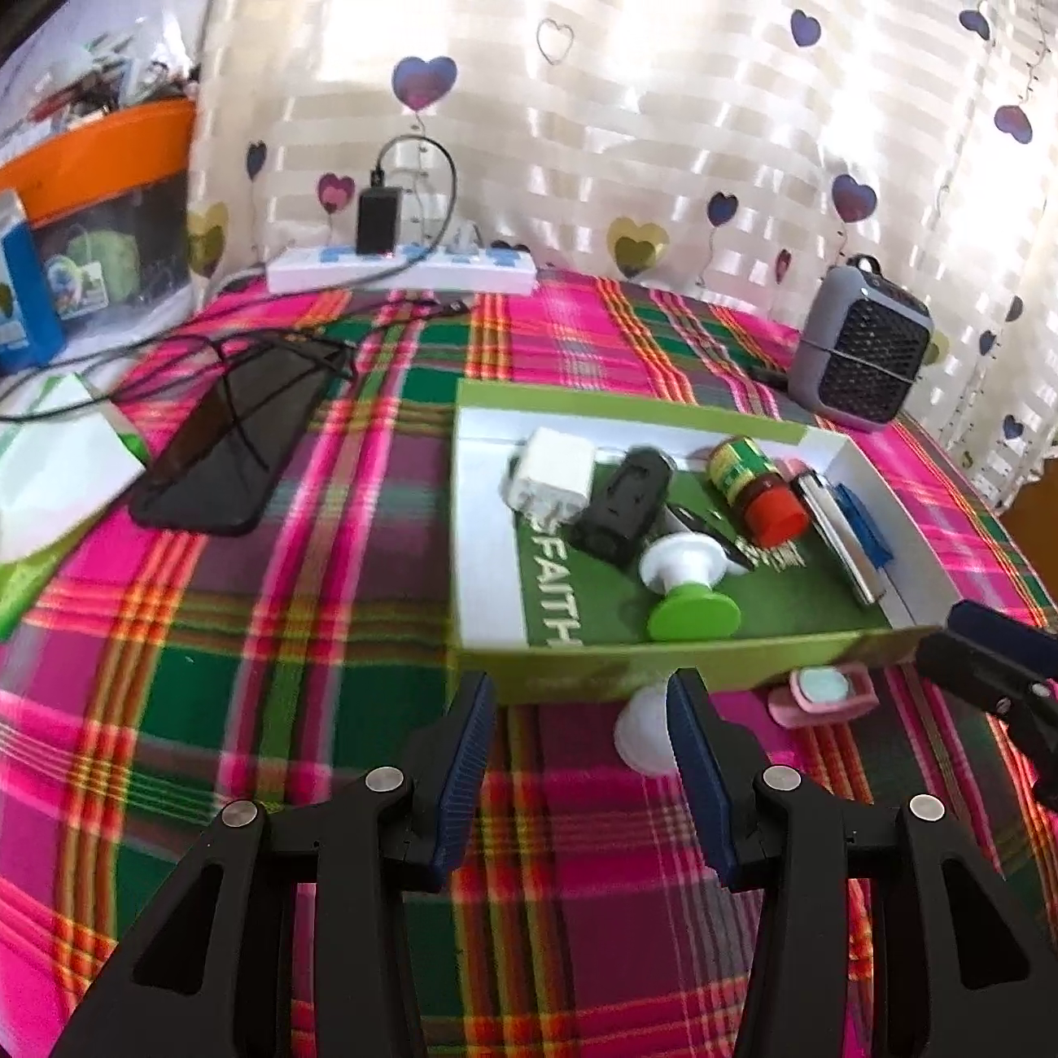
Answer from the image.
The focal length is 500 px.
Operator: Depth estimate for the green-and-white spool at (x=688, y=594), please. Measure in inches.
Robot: 6.5 inches
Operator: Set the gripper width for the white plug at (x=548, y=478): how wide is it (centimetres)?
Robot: 3.6 centimetres
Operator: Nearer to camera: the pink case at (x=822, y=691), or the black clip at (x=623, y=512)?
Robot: the pink case
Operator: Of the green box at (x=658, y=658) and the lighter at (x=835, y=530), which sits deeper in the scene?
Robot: the lighter
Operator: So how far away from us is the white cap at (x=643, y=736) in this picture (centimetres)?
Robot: 14.3 centimetres
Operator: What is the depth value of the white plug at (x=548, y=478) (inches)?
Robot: 8.2 inches
